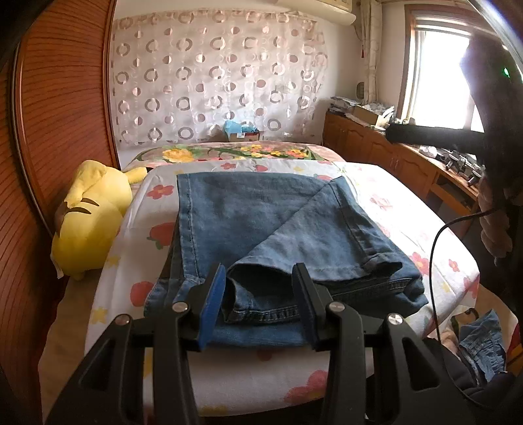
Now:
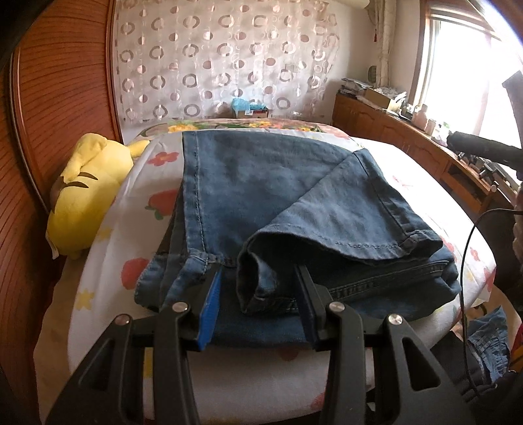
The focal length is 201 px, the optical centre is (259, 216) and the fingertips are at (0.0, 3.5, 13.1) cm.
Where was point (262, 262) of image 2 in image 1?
[238, 285]
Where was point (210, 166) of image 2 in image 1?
[200, 205]
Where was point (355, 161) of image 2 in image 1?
[328, 192]
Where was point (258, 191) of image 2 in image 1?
[240, 226]
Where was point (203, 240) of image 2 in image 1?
[197, 267]
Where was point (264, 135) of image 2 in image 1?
[247, 175]
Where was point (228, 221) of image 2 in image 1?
[216, 252]
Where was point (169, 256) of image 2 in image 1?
[170, 280]
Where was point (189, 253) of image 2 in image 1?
[185, 278]
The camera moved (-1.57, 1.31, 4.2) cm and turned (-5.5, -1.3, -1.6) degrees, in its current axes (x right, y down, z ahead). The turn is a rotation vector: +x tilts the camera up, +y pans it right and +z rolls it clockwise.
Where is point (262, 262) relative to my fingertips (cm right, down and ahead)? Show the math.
Match in image 1: (238, 285)
Lens distortion: small
Corrected for the turn = (238, 285) rotated by (5.5, 1.3, 1.6) degrees = (242, 263)
Shift in x = 242 - 262 = -20 px
Pixels from centre = 242 - 259 = -17 px
Depth = (focal length * move right - pixels from centre * move ahead) / shift = (201 * (-1.57) - (-17) * 4.2) / (-20) = (-315.57 - (-71.4)) / (-20) = -244.17 / (-20) = 12.2 cm
Right of the camera = (x - centre x) * depth / focal length = (262 - 259) * 12.2 / 201 = 0.2 cm
Down from the camera = (y - centre y) * depth / focal length = (262 - 216) * 12.2 / 201 = 2.8 cm
Offset = (right, down, depth) - fingertips = (0.2, 2.8, 12.2) - (0.0, 3.5, 13.1) = (0.2, -0.7, -0.9) cm
Would the fingertips close on that exact spot? yes
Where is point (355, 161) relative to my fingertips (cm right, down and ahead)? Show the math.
Match in image 1: (328, 192)
Lens distortion: too large to triangulate
Estimated depth: about 23.7 cm
Right of the camera: about 12.6 cm
Down from the camera: about -7.2 cm
Offset = (right, down, depth) - fingertips = (12.6, -7.2, 23.7) - (0.0, 3.5, 13.1) = (12.6, -10.7, 10.6) cm
Would the fingertips close on that exact spot? no
